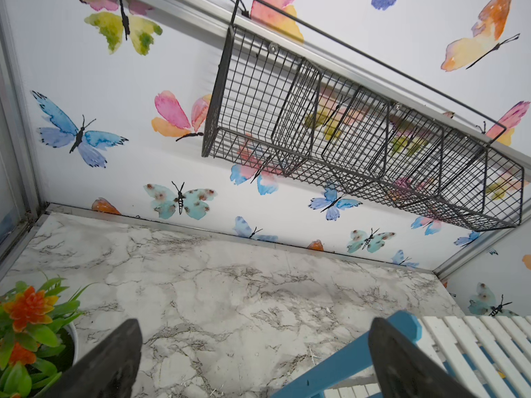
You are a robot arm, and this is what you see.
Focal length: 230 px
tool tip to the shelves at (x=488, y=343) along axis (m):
0.07
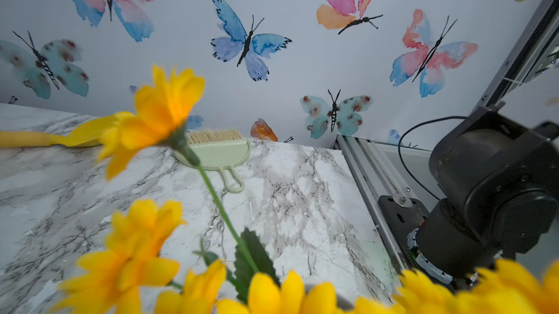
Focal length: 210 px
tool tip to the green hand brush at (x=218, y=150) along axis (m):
0.26
